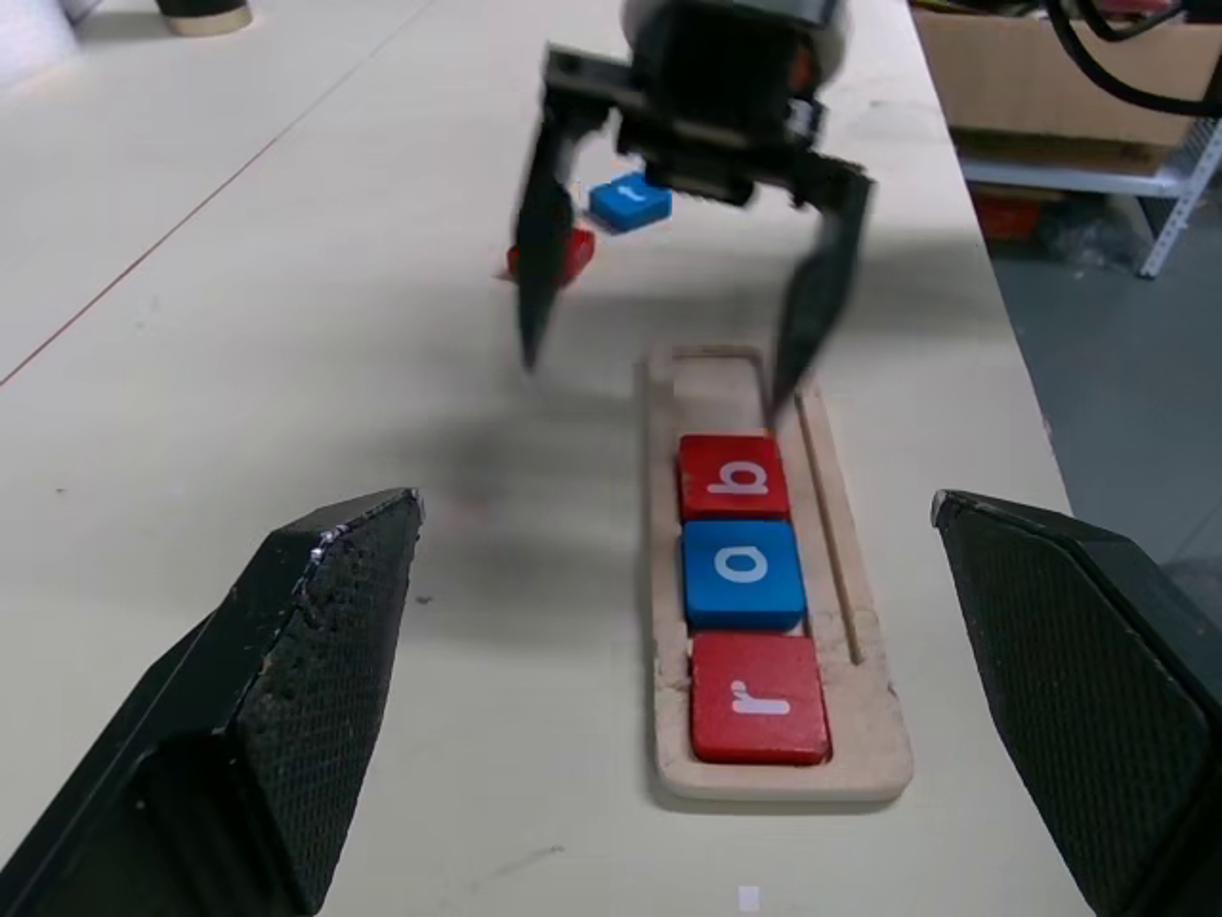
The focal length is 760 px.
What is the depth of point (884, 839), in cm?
16.5
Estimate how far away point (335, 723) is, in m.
0.073
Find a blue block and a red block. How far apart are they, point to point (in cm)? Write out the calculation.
Blue block: pixel (739, 564), depth ≈ 20.6 cm
Red block: pixel (757, 692), depth ≈ 18.0 cm
Offset across the image ≈ 2.7 cm
Depth offset = 20.6 - 18.0 = 2.6 cm
Total distance = √(offset across the image² + depth offset²) = √(2.7² + 2.6²) = 3.7 cm
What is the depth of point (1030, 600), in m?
0.081
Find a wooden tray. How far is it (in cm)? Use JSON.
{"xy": [697, 390], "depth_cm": 26.8}
